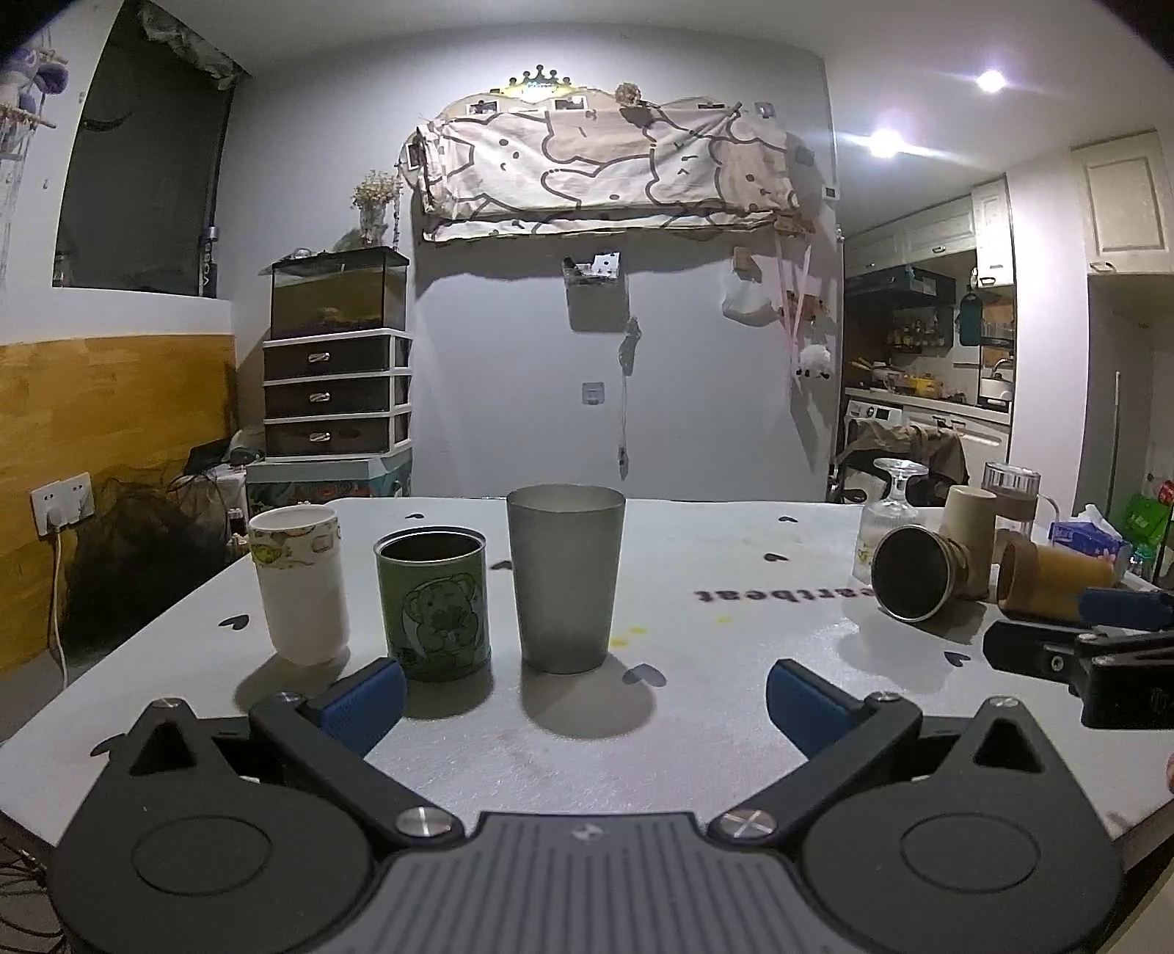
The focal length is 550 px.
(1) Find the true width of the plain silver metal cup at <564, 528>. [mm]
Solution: around 65mm
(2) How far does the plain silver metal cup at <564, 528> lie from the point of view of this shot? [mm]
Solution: around 323mm
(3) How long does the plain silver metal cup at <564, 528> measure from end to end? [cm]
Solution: around 12.7cm
